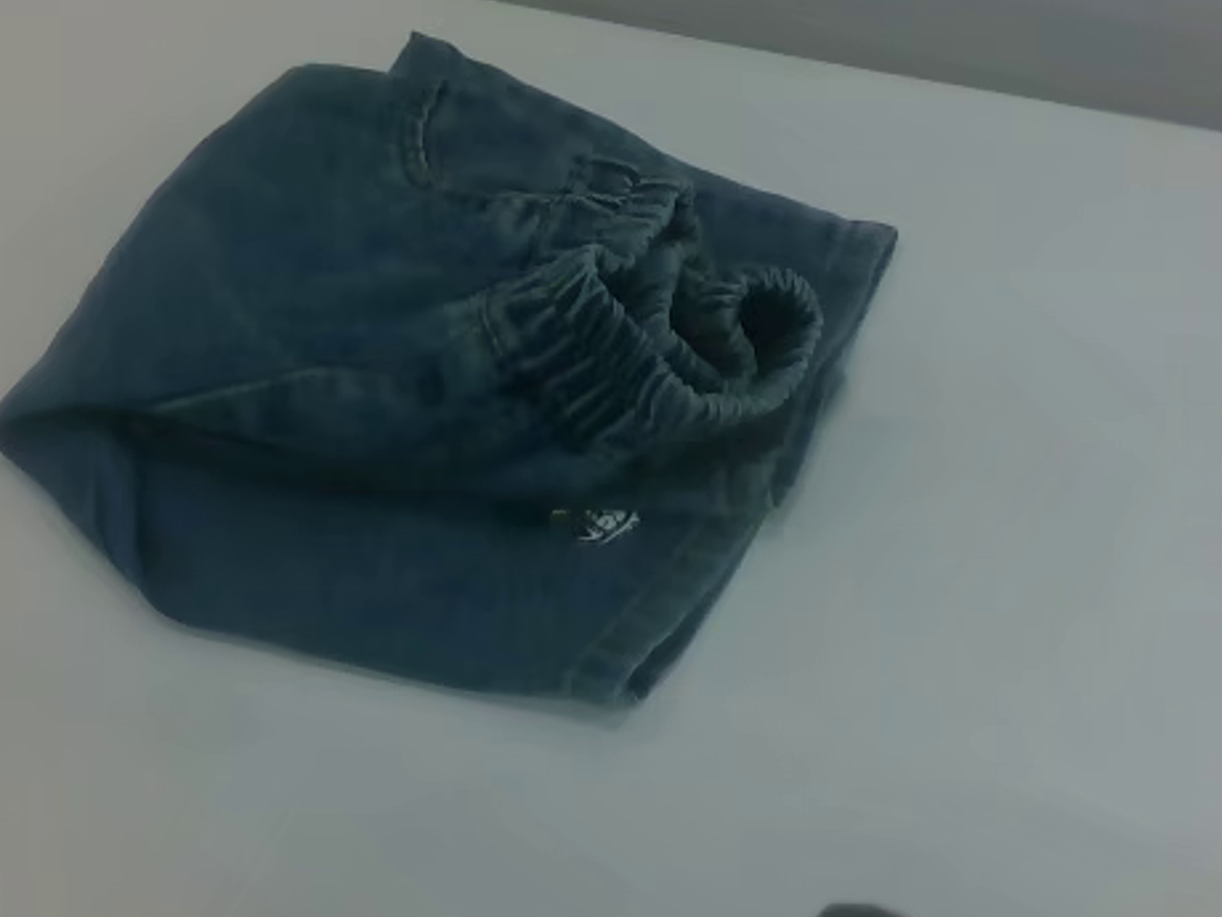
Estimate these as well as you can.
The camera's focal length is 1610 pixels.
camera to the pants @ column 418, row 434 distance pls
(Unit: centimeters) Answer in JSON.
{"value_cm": 54.3}
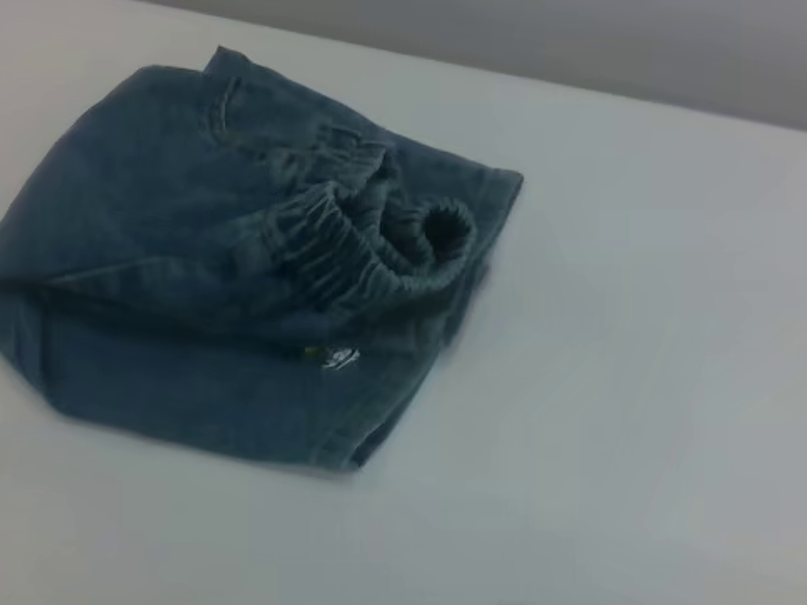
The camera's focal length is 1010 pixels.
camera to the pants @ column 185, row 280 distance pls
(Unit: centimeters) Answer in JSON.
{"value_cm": 54.2}
